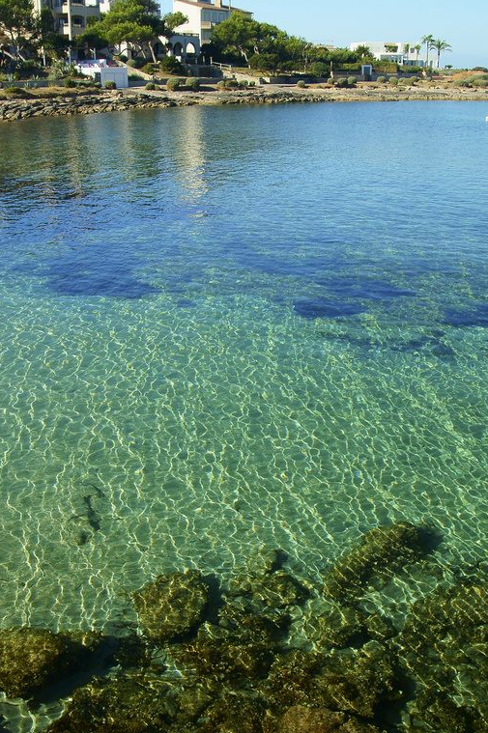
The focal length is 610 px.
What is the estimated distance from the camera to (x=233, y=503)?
9633 mm

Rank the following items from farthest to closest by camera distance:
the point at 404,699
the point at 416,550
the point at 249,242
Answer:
the point at 249,242 → the point at 416,550 → the point at 404,699

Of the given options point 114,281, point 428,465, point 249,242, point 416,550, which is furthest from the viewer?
point 249,242

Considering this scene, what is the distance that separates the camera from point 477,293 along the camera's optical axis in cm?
1791

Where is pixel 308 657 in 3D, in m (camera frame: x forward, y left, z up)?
(7.09, -0.76, -3.42)

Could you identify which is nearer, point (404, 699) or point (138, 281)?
point (404, 699)

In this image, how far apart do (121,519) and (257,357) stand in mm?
5822

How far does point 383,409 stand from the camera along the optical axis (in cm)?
1202

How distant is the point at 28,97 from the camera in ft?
241

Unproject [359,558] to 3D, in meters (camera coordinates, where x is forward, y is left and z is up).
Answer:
(8.57, -1.63, -2.71)

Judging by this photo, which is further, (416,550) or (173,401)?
(173,401)

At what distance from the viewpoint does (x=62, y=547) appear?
8.71 metres

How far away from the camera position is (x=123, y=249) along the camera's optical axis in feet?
73.6

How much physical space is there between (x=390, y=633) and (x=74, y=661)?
3.80 m

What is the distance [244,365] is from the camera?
44.8 ft

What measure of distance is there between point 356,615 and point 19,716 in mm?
4095

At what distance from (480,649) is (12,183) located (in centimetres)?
3416

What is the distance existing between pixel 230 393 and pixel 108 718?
715cm

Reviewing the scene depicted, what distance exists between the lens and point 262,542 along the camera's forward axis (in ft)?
29.3

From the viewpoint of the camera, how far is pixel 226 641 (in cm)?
732

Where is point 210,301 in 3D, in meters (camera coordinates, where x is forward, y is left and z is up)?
(17.37, 0.97, 1.83)

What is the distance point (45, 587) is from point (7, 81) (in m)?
82.8
